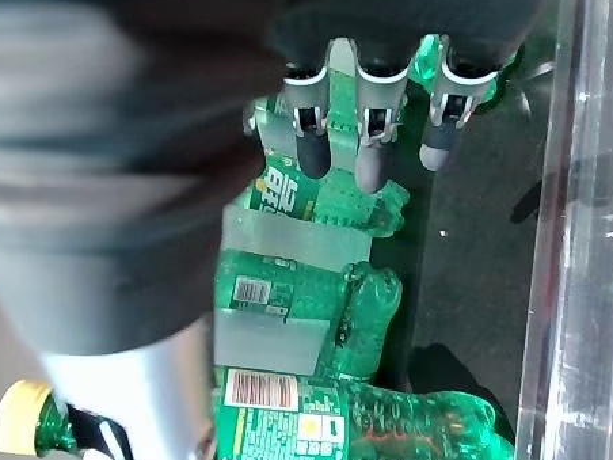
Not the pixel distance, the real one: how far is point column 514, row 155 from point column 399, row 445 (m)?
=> It's about 0.198m.
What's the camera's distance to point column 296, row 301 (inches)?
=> 15.7in or so.
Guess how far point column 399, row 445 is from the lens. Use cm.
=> Estimated at 21.2cm.
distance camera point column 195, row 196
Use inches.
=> Around 2.2in.
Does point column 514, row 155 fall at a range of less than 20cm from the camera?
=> no
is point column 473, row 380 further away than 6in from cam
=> yes
